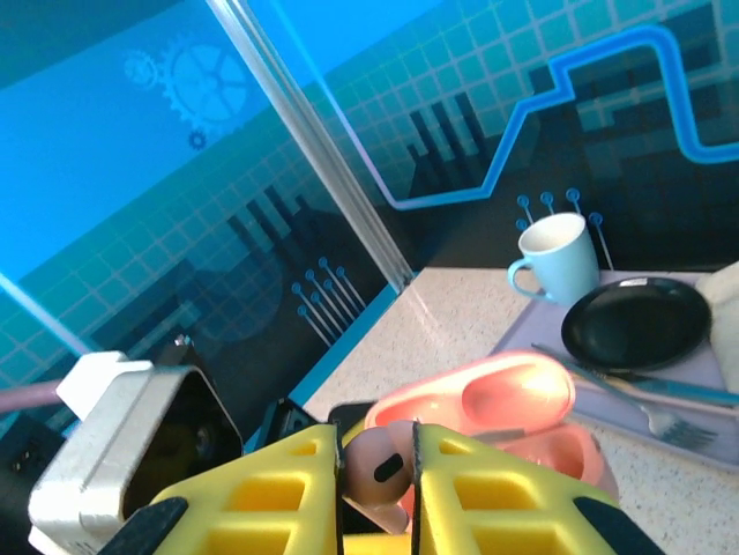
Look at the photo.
> If some code reports x(the salmon-pink earbud at (375,468)) < x(the fork at (666,424)) for this photo, which way across the image, left or right, does its x-axis run?
A) left
B) right
B) right
> Would shifting the fork at (666,424) a little to the right in the picture bring it closer to the salmon-pink earbud at (375,468) there?
A) no
B) yes
A) no
> If this photo were cropped to just its left half, would most of the case at (485,399) survive the crop?
A) yes
B) no
B) no
> In an upside-down mirrored copy of this picture, flipped only top to bottom, which half holds the part of the case at (485,399): left or right?
A) left
B) right
B) right
